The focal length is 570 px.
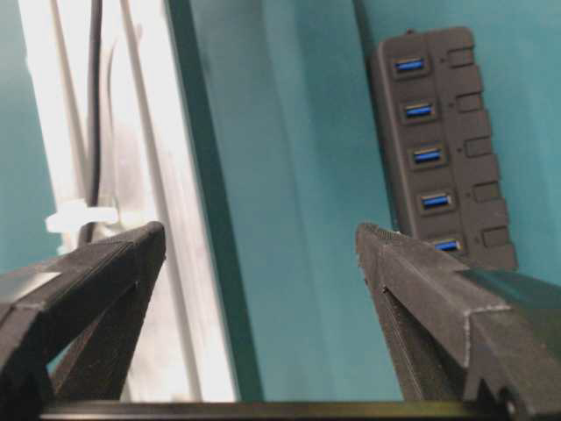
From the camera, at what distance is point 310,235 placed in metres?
0.268

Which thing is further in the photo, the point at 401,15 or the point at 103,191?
the point at 401,15

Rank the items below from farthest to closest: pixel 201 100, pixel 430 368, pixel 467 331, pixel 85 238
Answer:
pixel 201 100 > pixel 85 238 > pixel 430 368 > pixel 467 331

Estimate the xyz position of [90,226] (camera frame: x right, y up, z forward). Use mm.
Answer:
(-76, -3, 231)

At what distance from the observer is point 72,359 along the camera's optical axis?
11.4cm

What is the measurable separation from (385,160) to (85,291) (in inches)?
7.60

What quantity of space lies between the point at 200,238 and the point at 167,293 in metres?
0.027

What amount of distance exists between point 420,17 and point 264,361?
18.0 centimetres

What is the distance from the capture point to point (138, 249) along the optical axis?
0.131 metres

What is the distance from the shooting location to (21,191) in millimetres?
262

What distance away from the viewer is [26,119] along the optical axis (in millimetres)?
262

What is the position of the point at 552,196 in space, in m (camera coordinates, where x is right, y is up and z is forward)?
(0.134, 0.011, 0.276)

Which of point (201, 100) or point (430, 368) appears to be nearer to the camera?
point (430, 368)

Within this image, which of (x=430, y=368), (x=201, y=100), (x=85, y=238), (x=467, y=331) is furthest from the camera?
(x=201, y=100)

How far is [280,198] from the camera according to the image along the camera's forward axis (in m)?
0.267

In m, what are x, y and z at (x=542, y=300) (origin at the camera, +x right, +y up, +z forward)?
(0.042, -0.013, 0.090)

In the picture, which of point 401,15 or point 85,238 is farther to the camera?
point 401,15

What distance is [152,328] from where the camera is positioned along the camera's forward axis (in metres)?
0.240

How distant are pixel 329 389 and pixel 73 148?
158mm

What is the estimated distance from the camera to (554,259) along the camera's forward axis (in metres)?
0.276

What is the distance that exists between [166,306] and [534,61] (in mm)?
208

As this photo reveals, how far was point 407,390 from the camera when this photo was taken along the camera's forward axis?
0.411 feet

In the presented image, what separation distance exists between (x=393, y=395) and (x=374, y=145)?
0.389ft
